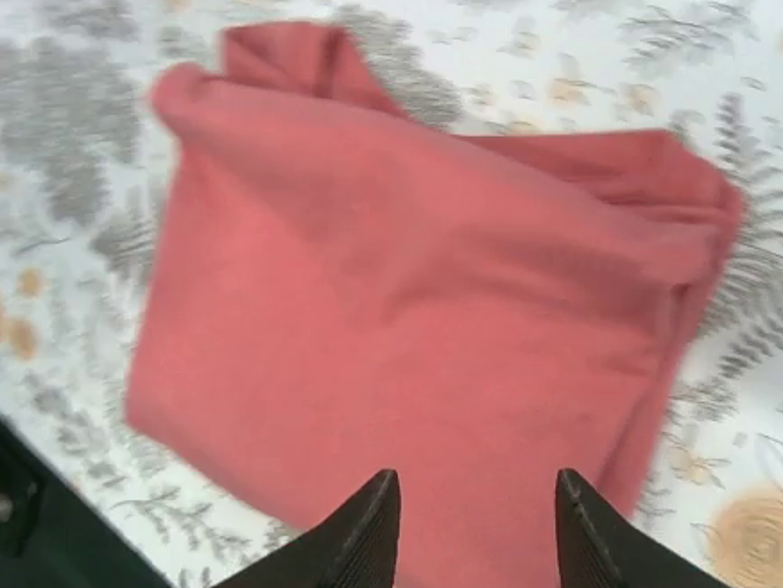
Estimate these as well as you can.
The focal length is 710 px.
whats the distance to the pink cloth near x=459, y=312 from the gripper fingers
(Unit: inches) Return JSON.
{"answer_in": 5.9}
